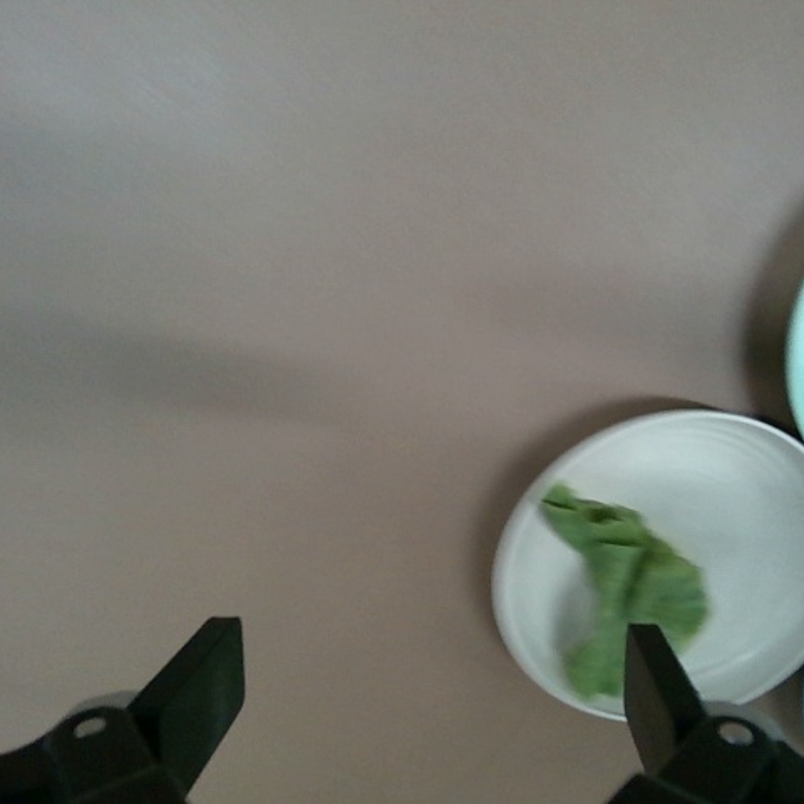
Facing the same way as the lens, would the beige plate @ (774,503) be off to your right or left?
right
If the beige plate @ (774,503) were pushed a little toward the left edge of the frame, would it get farther from the centre?
no
To get the lettuce @ (620,587) more centred, should the arm rotate the camera a bit left?
no
